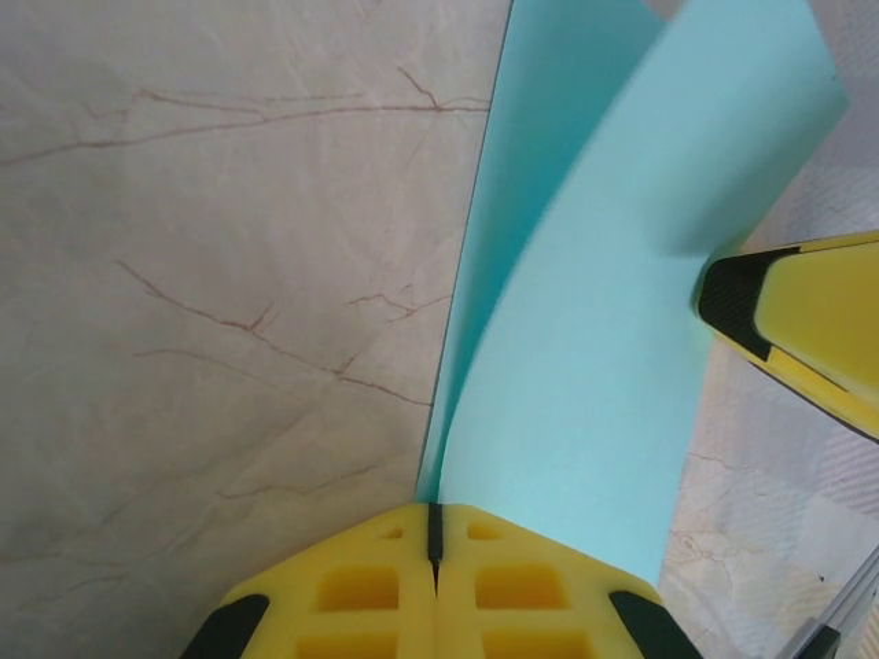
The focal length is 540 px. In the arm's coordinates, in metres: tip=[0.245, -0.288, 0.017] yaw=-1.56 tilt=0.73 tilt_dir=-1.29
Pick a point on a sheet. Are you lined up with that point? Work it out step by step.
Sheet: at (604, 345)
Going straight down, the gripper lands at: (427, 528)
Offset right in the image ~ 0.047 m
Offset up in the image ~ 0.024 m
Image right, in the arm's axes = (cos(yaw), sin(yaw)) = (cos(-1.56), sin(-1.56)) = (0.011, -1.000)
Image up, in the arm's axes = (-sin(yaw), cos(yaw)) = (1.000, 0.011)
Move = offset right * image right + offset up * image up = 0.047 * (0.011, -1.000) + 0.024 * (1.000, 0.011) = (0.025, -0.047) m
Target = tip + move = (0.245, -0.288) + (0.025, -0.047) = (0.270, -0.335) m
Length of the move = sqrt(0.025**2 + (-0.047)**2) = 0.053 m
Lined up (within 0.02 m)? 0.053 >= 0.02, so no
